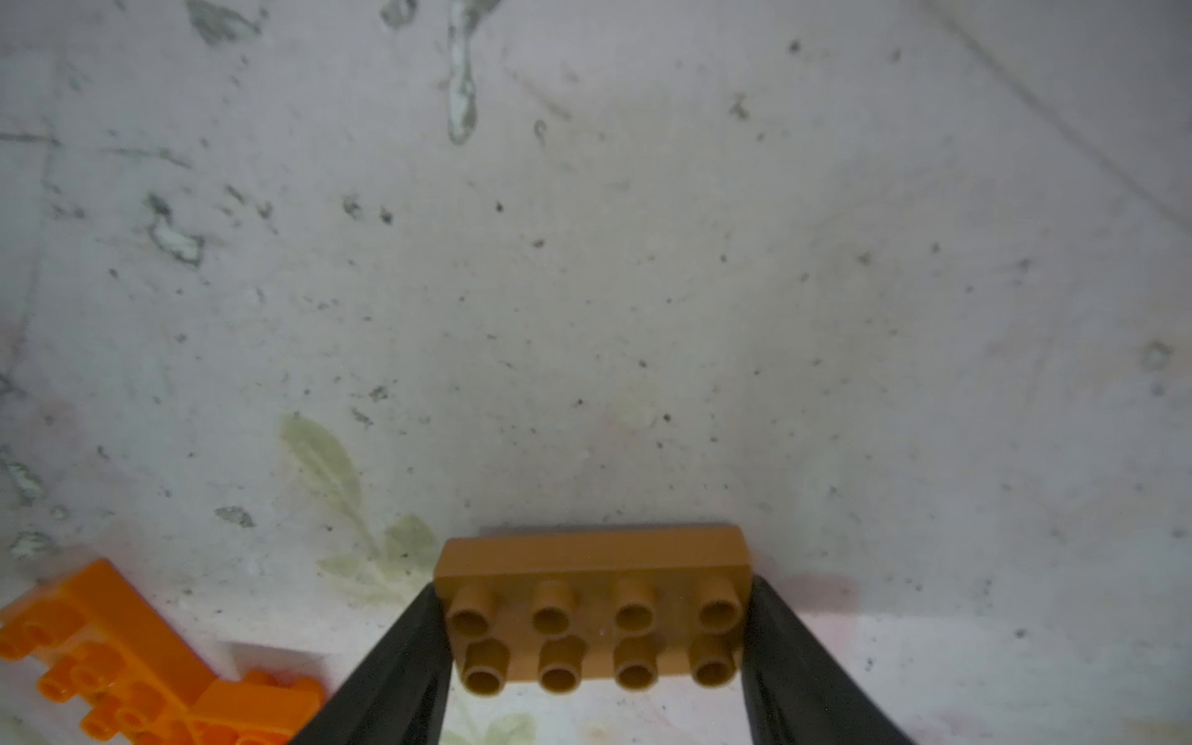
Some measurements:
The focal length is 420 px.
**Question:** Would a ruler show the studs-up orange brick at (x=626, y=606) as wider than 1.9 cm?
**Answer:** Yes.

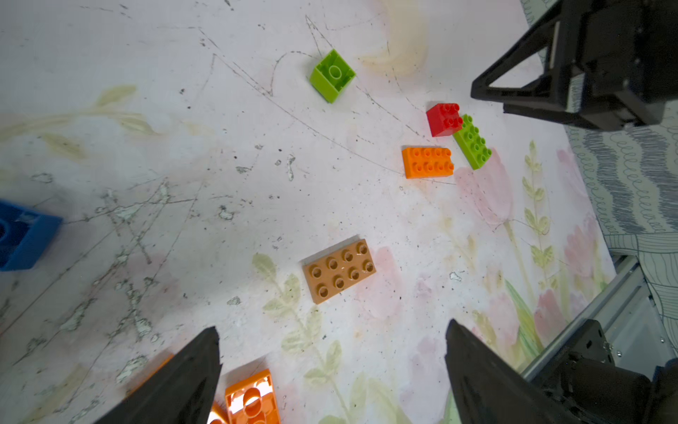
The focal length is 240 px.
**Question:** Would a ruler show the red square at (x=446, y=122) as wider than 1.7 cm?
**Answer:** Yes.

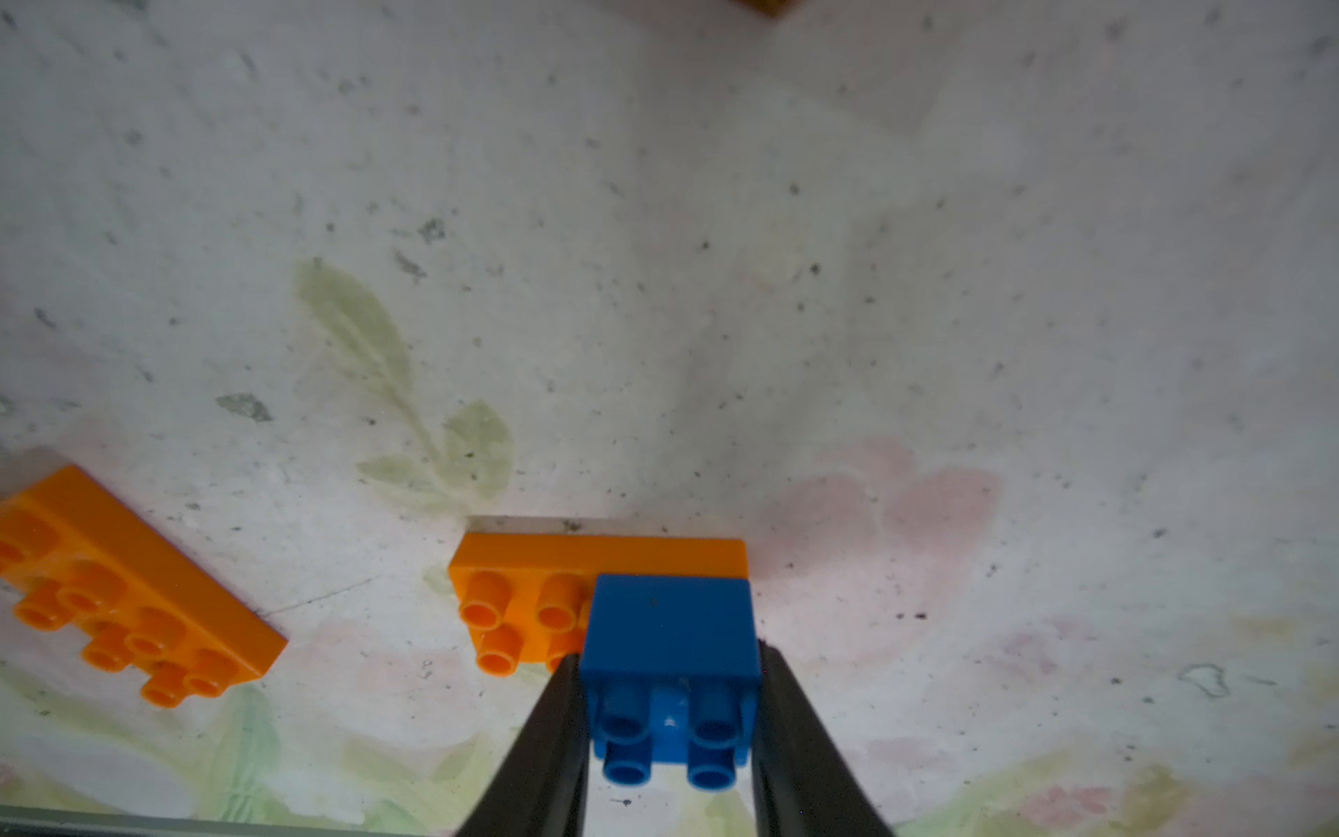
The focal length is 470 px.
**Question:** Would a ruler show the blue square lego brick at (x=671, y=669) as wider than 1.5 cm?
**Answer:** Yes.

